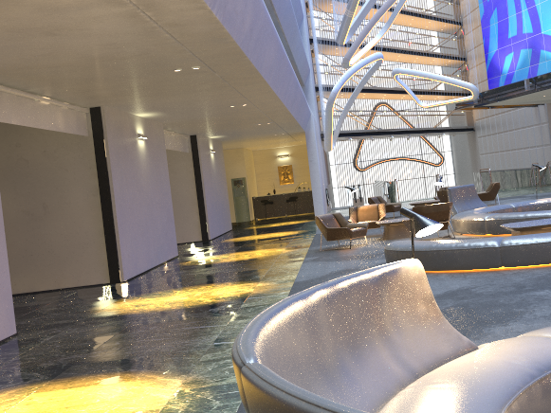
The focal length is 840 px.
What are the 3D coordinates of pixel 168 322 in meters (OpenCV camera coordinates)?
(-1.31, 1.43, 10.57)

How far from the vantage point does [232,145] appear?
3664 centimetres

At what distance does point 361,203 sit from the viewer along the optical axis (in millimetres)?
40006

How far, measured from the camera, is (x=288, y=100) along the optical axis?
2139 centimetres

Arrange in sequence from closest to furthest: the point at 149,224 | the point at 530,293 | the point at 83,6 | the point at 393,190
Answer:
1. the point at 83,6
2. the point at 530,293
3. the point at 149,224
4. the point at 393,190

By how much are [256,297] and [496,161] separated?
152 feet

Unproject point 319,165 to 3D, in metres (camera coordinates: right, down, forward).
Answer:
(1.74, -1.65, 33.41)

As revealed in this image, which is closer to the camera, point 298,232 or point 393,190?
point 298,232

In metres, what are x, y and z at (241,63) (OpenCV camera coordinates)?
(-0.53, -2.22, 13.04)

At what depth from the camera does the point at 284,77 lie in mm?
18529

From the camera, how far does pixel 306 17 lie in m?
44.9

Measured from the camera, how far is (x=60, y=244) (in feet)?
54.7

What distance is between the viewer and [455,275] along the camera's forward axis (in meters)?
11.4

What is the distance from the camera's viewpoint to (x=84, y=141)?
16.6 metres

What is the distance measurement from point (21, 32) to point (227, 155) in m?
30.7

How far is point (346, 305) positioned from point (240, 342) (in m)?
1.49

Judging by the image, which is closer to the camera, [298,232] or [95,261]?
[95,261]

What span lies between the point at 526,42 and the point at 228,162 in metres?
14.9

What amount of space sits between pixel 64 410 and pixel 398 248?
269 inches

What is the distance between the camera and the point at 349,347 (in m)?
4.28

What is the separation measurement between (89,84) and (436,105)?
28510 mm

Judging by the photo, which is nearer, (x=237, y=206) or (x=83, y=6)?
(x=83, y=6)

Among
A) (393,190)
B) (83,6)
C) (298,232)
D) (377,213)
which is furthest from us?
(393,190)
